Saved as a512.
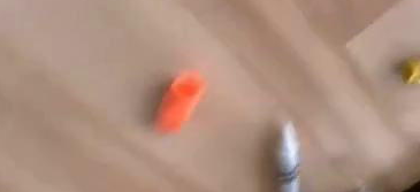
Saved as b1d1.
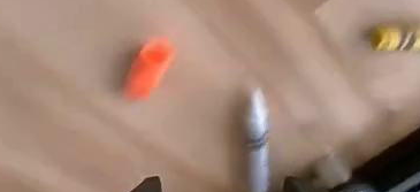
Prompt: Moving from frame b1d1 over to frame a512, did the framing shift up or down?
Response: Up

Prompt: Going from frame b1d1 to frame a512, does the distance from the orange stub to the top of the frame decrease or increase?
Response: Increase

